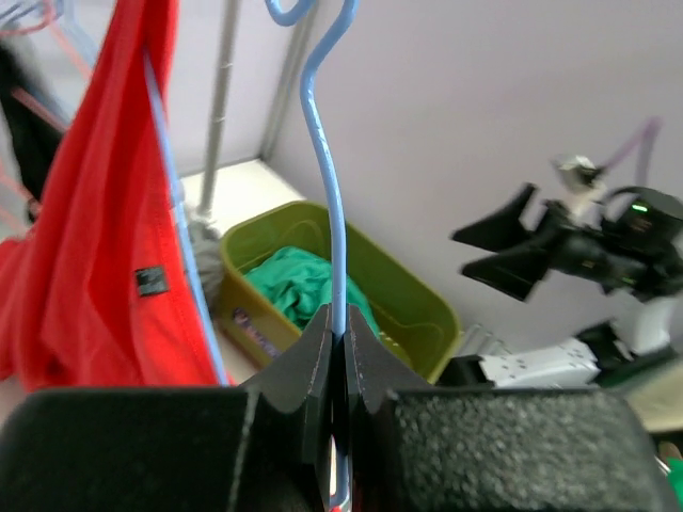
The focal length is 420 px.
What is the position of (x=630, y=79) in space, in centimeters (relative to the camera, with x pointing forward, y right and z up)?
(67.0, 46.4, 29.7)

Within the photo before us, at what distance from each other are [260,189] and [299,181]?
0.15 m

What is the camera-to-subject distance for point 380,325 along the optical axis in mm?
831

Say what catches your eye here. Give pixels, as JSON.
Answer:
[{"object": "hanger", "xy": [334, 209]}]

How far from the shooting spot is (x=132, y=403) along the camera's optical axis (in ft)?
0.11

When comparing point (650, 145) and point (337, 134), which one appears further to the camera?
point (337, 134)

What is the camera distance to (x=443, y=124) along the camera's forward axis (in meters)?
0.88

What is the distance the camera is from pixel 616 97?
69.0cm

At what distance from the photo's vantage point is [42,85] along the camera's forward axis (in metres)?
0.52

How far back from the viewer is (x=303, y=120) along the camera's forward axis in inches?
42.71

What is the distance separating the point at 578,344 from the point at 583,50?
0.49 metres

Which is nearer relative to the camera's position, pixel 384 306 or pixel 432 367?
pixel 432 367

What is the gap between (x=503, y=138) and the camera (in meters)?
0.82

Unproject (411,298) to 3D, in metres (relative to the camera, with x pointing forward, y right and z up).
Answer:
(0.770, 0.124, -0.065)

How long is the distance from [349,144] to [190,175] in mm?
391

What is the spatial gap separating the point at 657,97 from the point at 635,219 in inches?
14.00

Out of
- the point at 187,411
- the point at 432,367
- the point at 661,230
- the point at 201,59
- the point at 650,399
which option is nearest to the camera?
the point at 187,411

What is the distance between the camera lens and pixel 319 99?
3.397 feet
